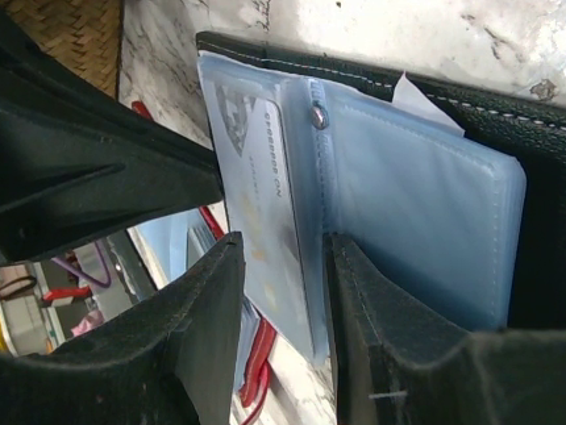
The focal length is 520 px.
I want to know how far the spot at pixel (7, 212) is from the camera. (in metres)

0.184

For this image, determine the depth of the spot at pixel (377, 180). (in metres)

0.114

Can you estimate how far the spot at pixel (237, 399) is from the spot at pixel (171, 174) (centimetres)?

19.8

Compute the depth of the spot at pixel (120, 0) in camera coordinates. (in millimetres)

261

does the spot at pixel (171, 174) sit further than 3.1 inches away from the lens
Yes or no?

Yes.

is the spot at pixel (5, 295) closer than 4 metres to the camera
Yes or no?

Yes.

